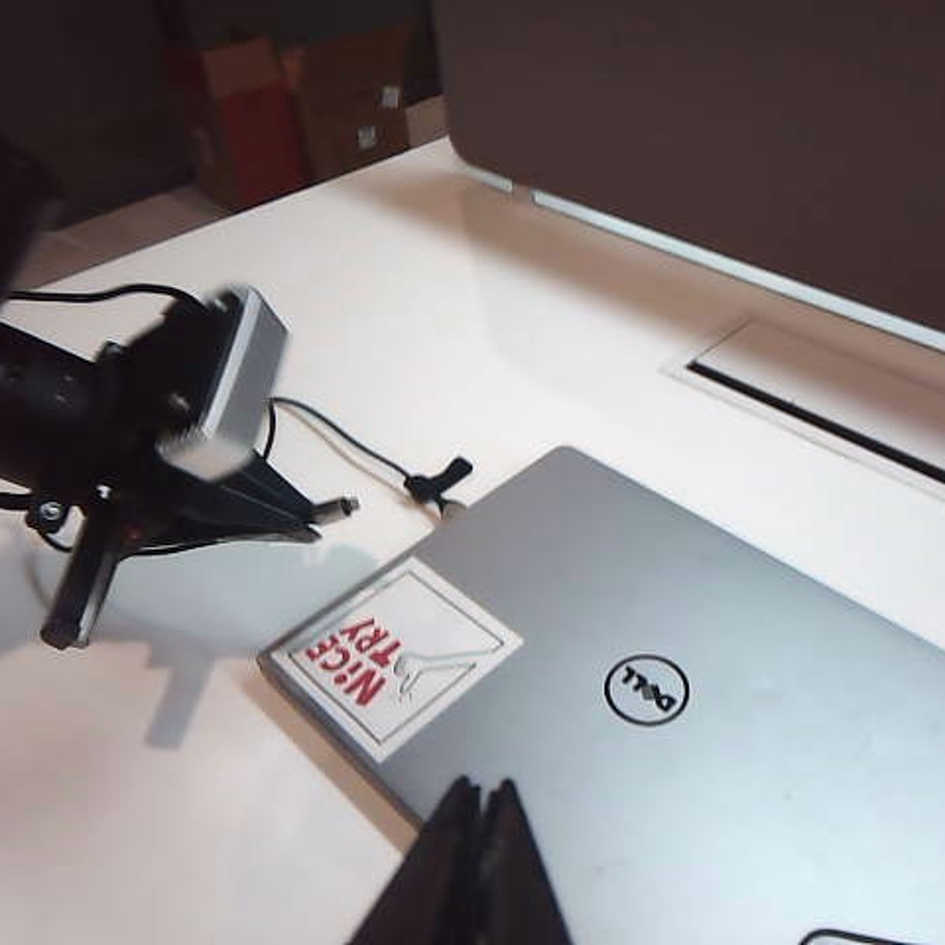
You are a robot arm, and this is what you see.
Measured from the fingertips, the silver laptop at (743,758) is 33 cm away.
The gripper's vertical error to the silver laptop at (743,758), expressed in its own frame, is 23 cm down.
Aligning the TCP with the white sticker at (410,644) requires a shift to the left.
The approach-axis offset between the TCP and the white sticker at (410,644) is 27 cm.
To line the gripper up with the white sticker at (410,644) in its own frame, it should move 8 cm left and 23 cm down.
